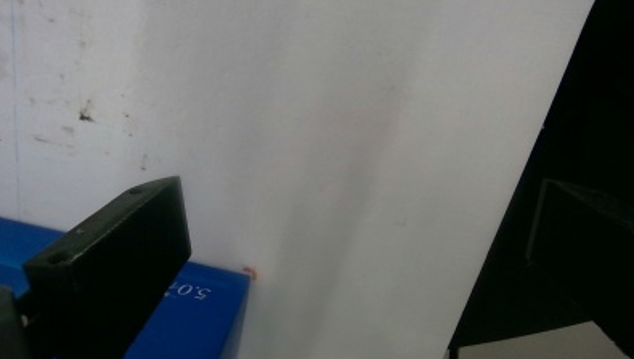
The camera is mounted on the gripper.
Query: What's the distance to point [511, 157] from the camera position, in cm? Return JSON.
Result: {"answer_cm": 20.3}
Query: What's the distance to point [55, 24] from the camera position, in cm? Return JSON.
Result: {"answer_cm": 18.8}
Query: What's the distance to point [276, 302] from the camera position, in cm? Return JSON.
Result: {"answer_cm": 23.7}
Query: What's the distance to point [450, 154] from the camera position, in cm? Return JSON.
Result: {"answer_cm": 20.3}
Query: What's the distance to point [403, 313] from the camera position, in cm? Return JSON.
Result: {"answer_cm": 23.7}
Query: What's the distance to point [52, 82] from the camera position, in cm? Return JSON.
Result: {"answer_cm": 19.7}
